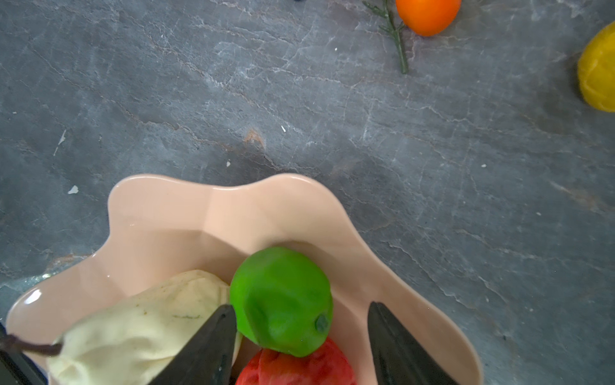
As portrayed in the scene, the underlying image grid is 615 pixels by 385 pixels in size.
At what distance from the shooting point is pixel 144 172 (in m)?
0.189

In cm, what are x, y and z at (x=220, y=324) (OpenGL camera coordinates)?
(-2.9, -4.6, -8.0)

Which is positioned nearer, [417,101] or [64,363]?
[64,363]

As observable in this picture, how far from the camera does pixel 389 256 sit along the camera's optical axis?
16.1cm

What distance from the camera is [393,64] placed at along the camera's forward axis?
16.6cm

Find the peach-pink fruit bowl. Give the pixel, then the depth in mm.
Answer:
(167, 213), 130 mm

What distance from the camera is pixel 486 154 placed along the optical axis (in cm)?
15.6

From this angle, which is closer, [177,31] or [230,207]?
[230,207]

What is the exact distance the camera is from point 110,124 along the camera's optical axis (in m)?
0.195

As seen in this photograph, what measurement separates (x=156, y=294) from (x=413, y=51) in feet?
0.757

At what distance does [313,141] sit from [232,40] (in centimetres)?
10.9

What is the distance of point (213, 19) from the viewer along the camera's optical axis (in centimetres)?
18.6

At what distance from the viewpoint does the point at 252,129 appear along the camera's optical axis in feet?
0.584

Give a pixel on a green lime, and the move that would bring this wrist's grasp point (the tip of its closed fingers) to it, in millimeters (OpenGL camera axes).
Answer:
[281, 300], offset (-8, 3, -6)

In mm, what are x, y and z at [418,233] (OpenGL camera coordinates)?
(88, -29, -159)

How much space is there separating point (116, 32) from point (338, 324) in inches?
11.78

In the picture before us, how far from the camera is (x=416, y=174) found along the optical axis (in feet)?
0.529

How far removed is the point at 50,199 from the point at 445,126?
34.7 centimetres

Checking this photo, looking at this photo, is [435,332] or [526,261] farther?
[526,261]
